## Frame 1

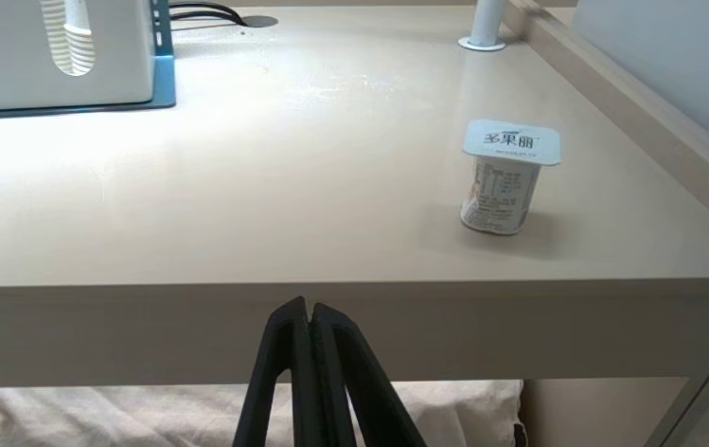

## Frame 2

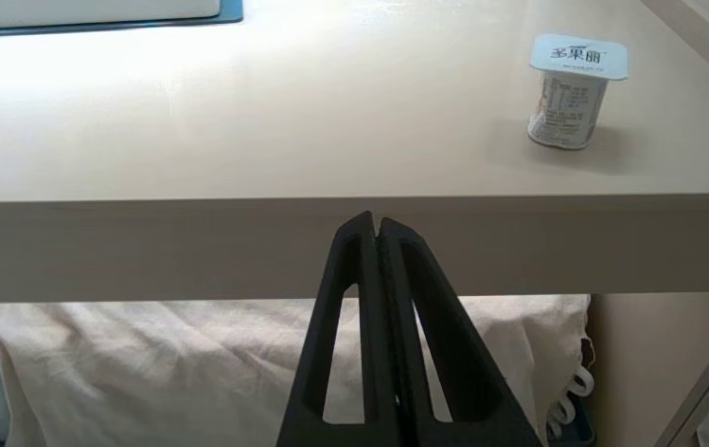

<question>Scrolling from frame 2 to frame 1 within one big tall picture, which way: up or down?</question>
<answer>Up</answer>
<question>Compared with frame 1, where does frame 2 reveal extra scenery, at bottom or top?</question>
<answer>Bottom</answer>
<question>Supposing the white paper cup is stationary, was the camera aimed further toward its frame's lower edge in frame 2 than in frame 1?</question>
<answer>Yes</answer>
